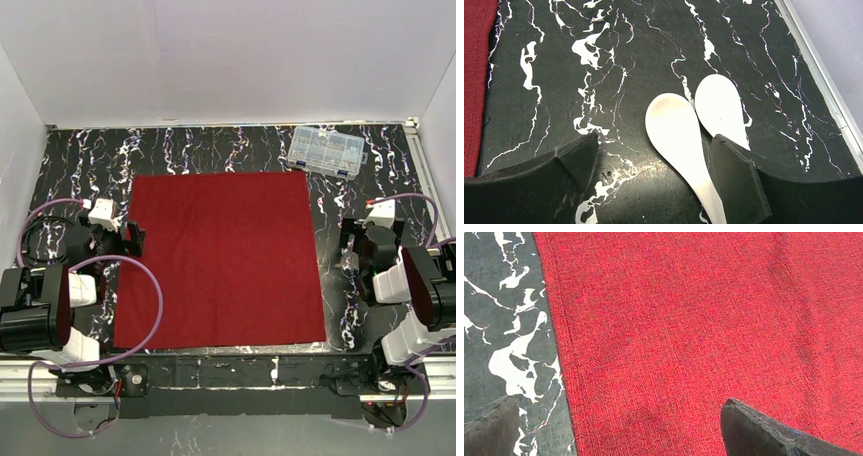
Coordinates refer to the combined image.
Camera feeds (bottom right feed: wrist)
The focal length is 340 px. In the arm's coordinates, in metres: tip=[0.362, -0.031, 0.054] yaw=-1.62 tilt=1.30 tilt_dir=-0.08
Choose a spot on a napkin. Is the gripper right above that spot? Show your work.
Napkin: at (737, 289)
Spot straight below the gripper: (612, 427)
Error right in the picture: about 0.085 m
Error up in the picture: about 0.098 m
Picture right, in the arm's axes = (cos(yaw), sin(yaw)) = (cos(-1.62), sin(-1.62)) = (-0.049, -0.999)
Picture up, in the arm's axes = (-sin(yaw), cos(yaw)) = (0.999, -0.049)
Move = error right * picture right + error up * picture up = 0.085 * (-0.049, -0.999) + 0.098 * (0.999, -0.049) = (0.094, -0.090) m
Goal = tip + move = (0.362, -0.031) + (0.094, -0.090) = (0.456, -0.121) m
Distance to move = sqrt(0.094^2 + (-0.090)^2) = 0.130 m
Lined up (within 0.02 m)? 0.130 >= 0.02, so no
